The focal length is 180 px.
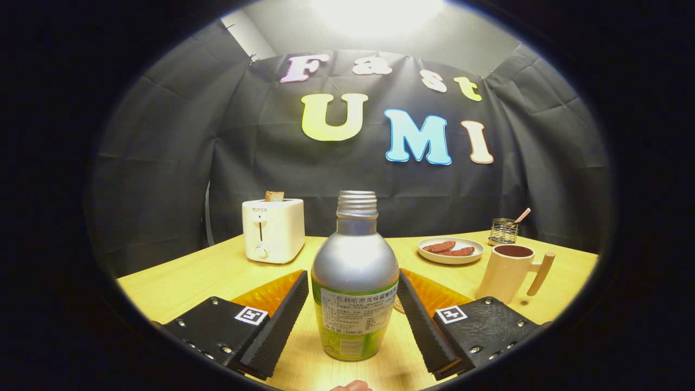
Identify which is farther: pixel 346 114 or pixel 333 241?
pixel 346 114

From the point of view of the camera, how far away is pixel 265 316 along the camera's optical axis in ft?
0.22

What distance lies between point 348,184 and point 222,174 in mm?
591

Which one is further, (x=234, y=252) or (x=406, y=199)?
(x=406, y=199)

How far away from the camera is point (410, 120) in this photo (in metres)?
0.71

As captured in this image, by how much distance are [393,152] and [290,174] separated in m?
0.44

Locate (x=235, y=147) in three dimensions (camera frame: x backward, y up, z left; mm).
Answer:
(-657, 294, 546)

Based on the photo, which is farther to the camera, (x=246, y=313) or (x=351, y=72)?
(x=351, y=72)

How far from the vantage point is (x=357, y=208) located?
11.3cm

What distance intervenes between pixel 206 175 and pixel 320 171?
0.57 m

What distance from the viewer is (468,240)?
1.494 feet

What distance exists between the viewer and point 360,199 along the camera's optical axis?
0.375 feet

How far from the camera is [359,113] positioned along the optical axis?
0.69 meters

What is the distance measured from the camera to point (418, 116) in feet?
2.34

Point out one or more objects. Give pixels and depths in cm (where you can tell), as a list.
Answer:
- cream cup (507, 271)
- coaster (399, 308)
- white plate (450, 257): 34.5 cm
- silver bottle (355, 260): 10.4 cm
- wire holder (503, 232)
- white toaster (272, 230): 35.5 cm

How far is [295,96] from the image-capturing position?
2.226 feet

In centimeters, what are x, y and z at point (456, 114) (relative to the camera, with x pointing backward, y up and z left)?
(-72.9, 54.4, -56.0)

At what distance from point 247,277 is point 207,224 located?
2.112 ft
